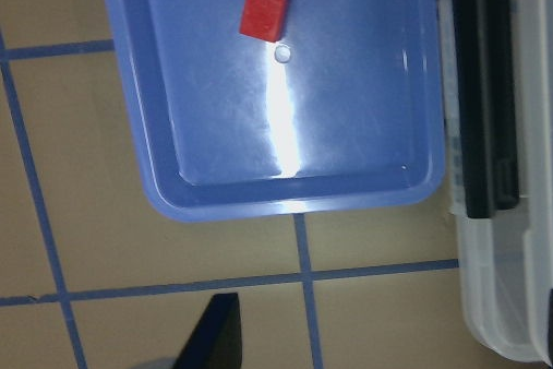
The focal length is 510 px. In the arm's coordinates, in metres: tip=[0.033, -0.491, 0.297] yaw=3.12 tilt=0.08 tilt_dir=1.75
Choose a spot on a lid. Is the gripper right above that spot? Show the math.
Lid: at (323, 118)
Going straight down, the gripper lands at: (362, 119)
Error right in the image ≈ -0.035 m
Error up in the image ≈ 0.002 m
Image right, in the arm's axes = (cos(yaw), sin(yaw)) = (cos(3.12), sin(3.12)) = (-1.000, 0.022)
Image up, in the arm's axes = (-sin(yaw), cos(yaw)) = (-0.022, -1.000)
Move = error right × image right + error up × image up = -0.035 × (-1.000, 0.022) + 0.002 × (-0.022, -1.000) = (0.035, -0.003) m
Target = tip + move = (0.033, -0.491) + (0.035, -0.003) = (0.068, -0.494) m
Distance to move = √(0.035² + (-0.003)²) = 0.035 m
Lined up (within 0.02 m)? 0.035 ≥ 0.02, so no
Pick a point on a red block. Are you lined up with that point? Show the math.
Red block: at (265, 3)
Going straight down, the gripper lands at: (362, 119)
Error right in the image ≈ -0.077 m
Error up in the image ≈ 0.103 m
Image right, in the arm's axes = (cos(yaw), sin(yaw)) = (cos(3.12), sin(3.12)) = (-1.000, 0.022)
Image up, in the arm's axes = (-sin(yaw), cos(yaw)) = (-0.022, -1.000)
Move = error right × image right + error up × image up = -0.077 × (-1.000, 0.022) + 0.103 × (-0.022, -1.000) = (0.075, -0.105) m
Target = tip + move = (0.033, -0.491) + (0.075, -0.105) = (0.108, -0.596) m
Distance to move = √(0.075² + (-0.105)²) = 0.129 m
Lined up (within 0.02 m)? 0.129 ≥ 0.02, so no
